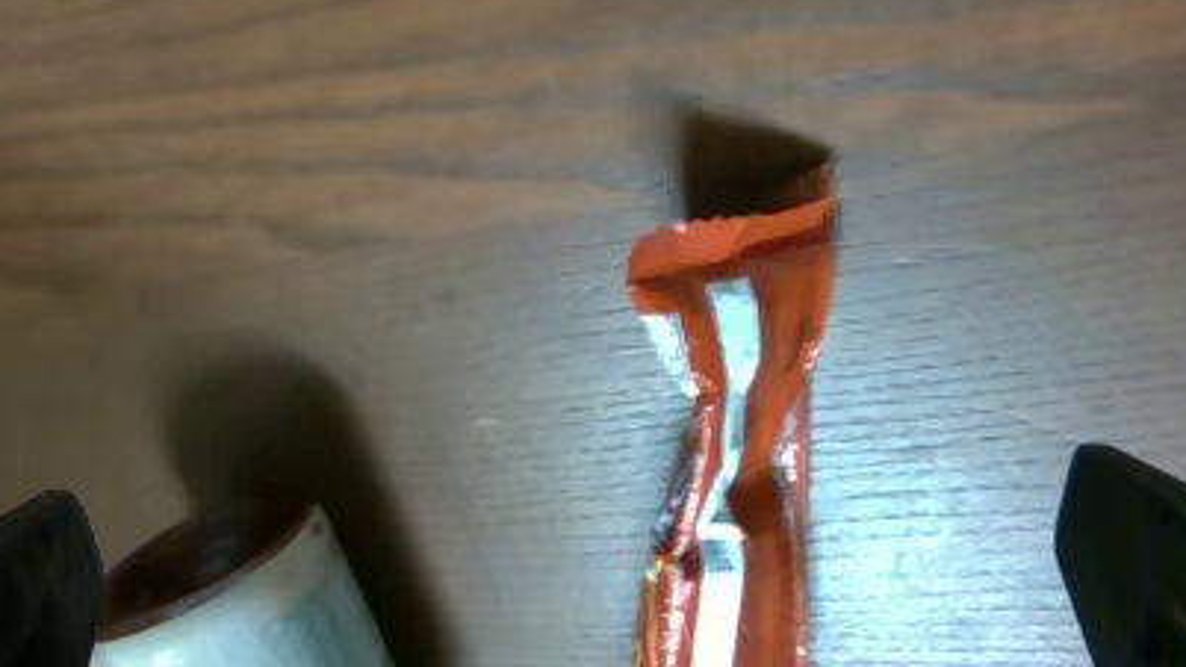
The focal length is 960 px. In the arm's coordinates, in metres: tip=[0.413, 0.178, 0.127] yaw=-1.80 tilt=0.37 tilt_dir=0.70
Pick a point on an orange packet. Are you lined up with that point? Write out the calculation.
Orange packet: at (727, 275)
Where the gripper would land: (717, 256)
Error right in the image ≈ 0.002 m
Error up in the image ≈ -0.005 m
Image right, in the arm's axes = (cos(yaw), sin(yaw)) = (cos(-1.80), sin(-1.80)) = (-0.227, -0.974)
Image up, in the arm's axes = (-sin(yaw), cos(yaw)) = (0.974, -0.227)
Move = error right × image right + error up × image up = 0.002 × (-0.227, -0.974) + (-0.005) × (0.974, -0.227) = (-0.005, -0.001) m
Goal = tip + move = (0.413, 0.178) + (-0.005, -0.001) = (0.408, 0.177) m
Length of the move = √((-0.005)² + (-0.001)²) = 0.005 m
Lined up (within 0.02 m)? 0.005 < 0.02, so yes
